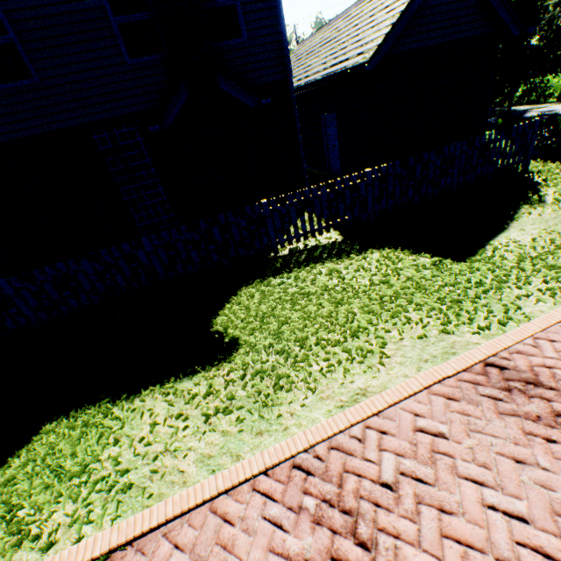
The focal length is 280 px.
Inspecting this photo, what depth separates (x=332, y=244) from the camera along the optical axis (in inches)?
271

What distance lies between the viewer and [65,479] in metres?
3.11

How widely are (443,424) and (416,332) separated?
141 centimetres

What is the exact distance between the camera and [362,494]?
2551 millimetres

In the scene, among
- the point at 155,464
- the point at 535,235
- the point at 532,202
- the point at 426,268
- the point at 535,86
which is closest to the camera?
the point at 155,464

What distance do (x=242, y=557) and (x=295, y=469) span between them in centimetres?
79

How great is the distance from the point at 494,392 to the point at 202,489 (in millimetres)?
3308

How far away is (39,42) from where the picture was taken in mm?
6164

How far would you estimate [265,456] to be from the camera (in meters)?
2.94

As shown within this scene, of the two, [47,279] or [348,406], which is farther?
[47,279]

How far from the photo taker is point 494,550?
6.95ft

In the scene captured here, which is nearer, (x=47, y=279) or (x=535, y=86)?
(x=47, y=279)

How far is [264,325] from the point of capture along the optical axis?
4.50m

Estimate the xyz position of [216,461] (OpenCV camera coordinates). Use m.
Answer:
(-0.71, 2.00, 3.10)

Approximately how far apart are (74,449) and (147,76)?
8017 mm

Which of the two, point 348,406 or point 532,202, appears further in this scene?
point 532,202

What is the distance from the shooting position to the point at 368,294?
4.94 metres

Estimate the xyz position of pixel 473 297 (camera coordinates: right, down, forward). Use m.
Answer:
(3.17, 0.28, 4.61)

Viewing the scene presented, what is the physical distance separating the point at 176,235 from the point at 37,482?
431 centimetres

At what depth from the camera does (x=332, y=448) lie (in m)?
2.94

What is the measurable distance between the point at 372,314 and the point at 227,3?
26.8 feet

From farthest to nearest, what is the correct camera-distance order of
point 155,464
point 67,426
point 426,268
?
point 426,268 → point 67,426 → point 155,464

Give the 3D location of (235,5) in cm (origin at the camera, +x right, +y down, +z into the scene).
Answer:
(-112, -681, 695)
